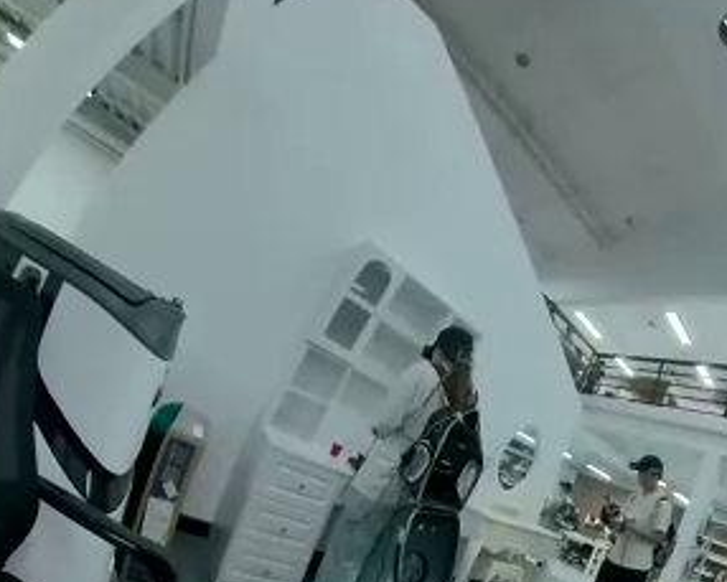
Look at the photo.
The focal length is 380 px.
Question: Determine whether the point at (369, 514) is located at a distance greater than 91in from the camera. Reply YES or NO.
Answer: NO.

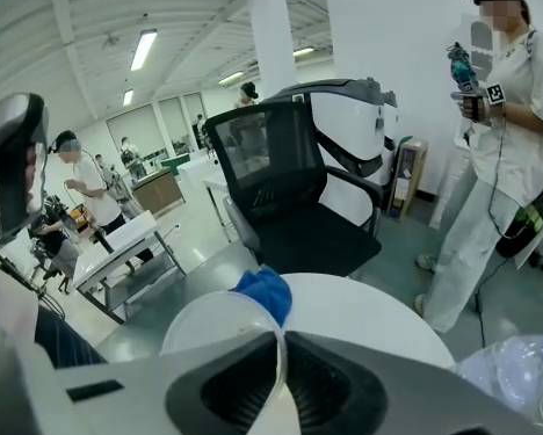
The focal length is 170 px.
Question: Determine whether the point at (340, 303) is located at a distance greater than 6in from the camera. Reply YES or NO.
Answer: YES.

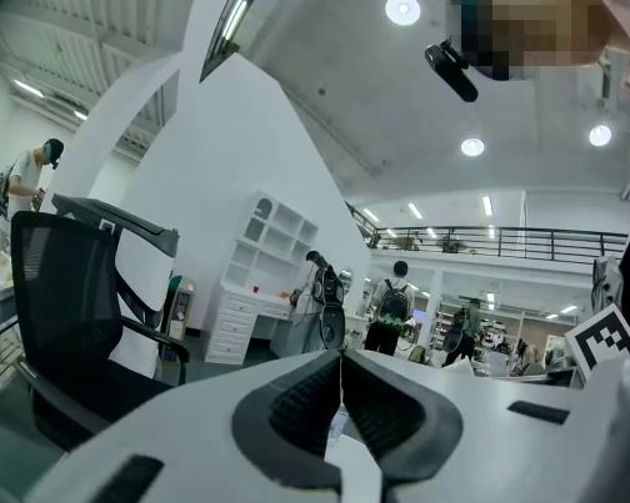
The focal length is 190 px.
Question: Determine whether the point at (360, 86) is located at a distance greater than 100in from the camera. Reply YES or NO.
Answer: YES.

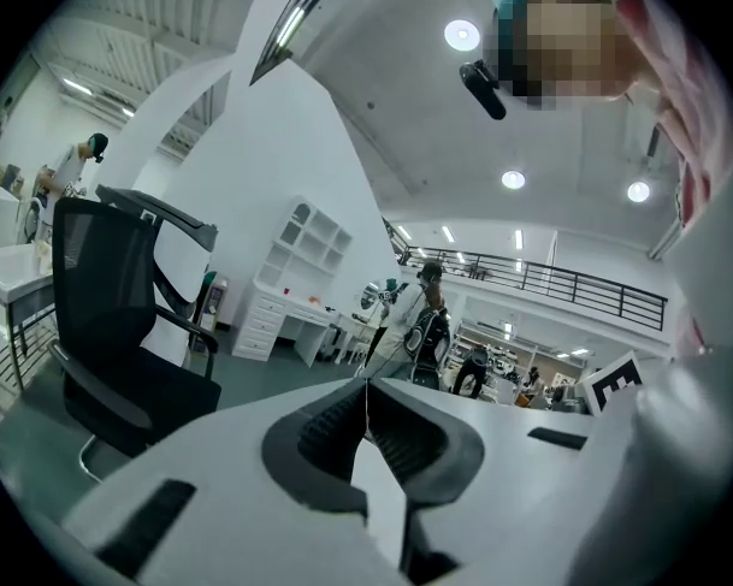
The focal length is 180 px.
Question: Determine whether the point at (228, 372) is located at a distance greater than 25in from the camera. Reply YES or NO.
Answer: YES.

